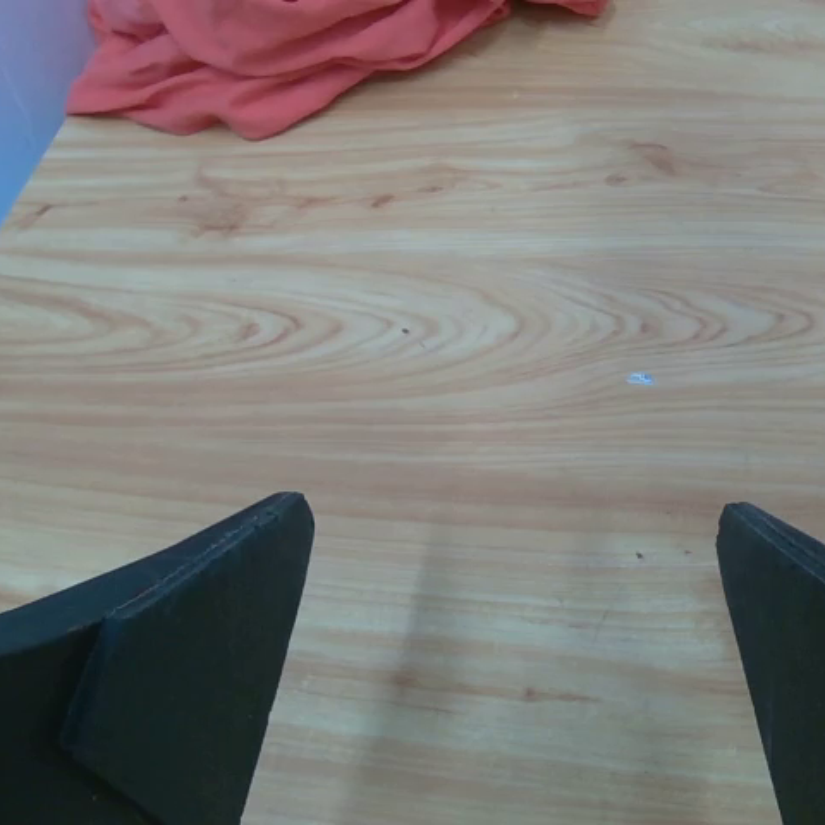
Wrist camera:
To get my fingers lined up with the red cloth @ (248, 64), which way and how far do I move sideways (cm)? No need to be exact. 11cm to the left
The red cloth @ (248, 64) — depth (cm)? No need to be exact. 31cm
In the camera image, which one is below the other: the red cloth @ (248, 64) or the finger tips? the finger tips
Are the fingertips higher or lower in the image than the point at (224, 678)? higher
